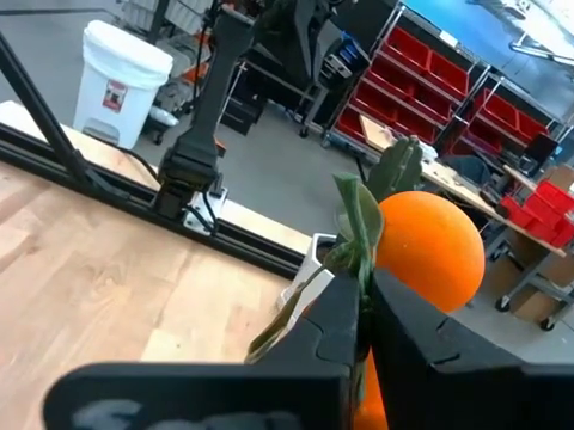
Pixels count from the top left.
pixel (287,191) depth (from camera): 3.08 metres.
pixel (65,29) observed depth: 3.44 metres.
pixel (456,298) distance from lens: 0.12 metres.
pixel (529,206) range from camera: 2.59 metres.
range to pixel (464,151): 4.38 metres.
farther from viewpoint pixel (562,294) vs pixel (105,313): Pixel (562,294).
